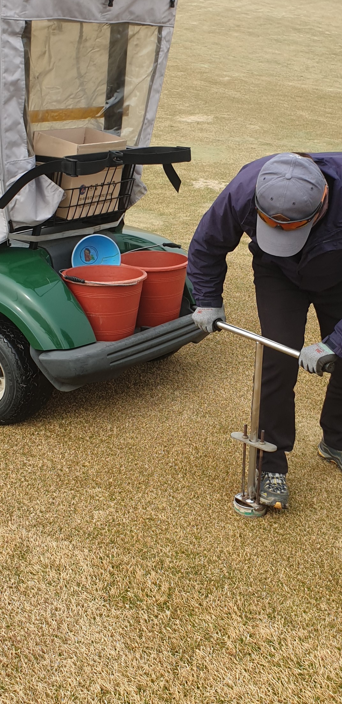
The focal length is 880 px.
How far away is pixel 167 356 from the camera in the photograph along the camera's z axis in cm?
487

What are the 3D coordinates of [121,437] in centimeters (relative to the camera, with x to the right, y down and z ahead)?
(-22, 38, 397)

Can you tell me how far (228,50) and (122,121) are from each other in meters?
12.4

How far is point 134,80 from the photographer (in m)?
4.47

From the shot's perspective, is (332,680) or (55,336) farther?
(55,336)

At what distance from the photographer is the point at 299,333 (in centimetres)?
337

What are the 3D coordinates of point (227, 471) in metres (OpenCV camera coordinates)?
(0.24, 0.50, 3.75)

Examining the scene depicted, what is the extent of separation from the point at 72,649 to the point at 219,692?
466 millimetres

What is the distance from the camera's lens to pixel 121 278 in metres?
4.07

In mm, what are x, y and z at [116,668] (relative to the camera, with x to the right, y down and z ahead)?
(-158, 927, 2617)

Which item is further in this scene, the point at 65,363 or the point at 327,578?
the point at 65,363

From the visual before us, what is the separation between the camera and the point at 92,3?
12.7 ft

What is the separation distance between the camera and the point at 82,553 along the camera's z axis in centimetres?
315

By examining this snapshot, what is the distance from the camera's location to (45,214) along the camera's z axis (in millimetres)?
3840

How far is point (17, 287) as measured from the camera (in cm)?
369

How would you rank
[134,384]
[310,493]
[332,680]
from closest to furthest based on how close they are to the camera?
[332,680] → [310,493] → [134,384]

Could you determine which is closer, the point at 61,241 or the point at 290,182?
the point at 290,182

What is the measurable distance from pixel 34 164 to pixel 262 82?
37.6 feet

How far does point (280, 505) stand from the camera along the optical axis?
345cm

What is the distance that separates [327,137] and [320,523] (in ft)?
29.5

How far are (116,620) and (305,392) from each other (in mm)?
2213

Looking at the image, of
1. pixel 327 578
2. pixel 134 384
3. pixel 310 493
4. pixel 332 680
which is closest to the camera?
pixel 332 680

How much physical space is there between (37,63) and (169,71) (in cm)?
1097
